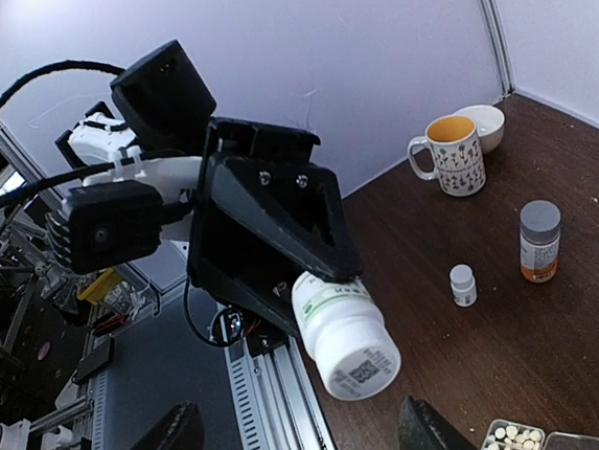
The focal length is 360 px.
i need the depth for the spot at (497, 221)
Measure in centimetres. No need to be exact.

51

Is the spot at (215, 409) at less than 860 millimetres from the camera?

Yes.

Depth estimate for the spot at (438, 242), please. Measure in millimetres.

539

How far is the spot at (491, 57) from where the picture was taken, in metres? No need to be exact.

0.72

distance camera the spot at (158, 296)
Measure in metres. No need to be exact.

0.78

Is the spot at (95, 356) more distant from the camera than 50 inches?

No.

